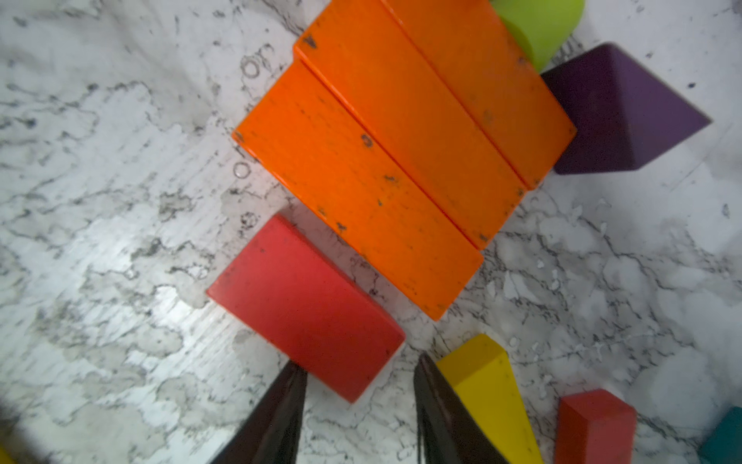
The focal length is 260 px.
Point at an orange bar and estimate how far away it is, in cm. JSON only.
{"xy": [354, 47], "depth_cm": 7.8}
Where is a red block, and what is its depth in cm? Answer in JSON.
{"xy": [596, 429], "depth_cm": 11.9}
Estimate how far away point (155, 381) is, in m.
0.09
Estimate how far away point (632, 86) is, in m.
0.08
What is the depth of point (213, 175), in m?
0.09
